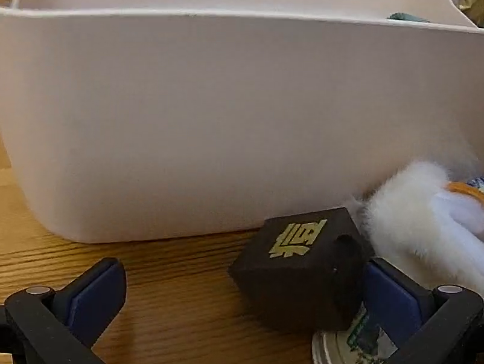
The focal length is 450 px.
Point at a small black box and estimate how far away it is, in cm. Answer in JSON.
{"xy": [297, 273], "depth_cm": 14.3}
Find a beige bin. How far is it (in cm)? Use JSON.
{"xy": [196, 60], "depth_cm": 10.9}
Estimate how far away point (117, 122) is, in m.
0.12
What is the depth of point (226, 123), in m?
0.13
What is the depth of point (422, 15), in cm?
32.1
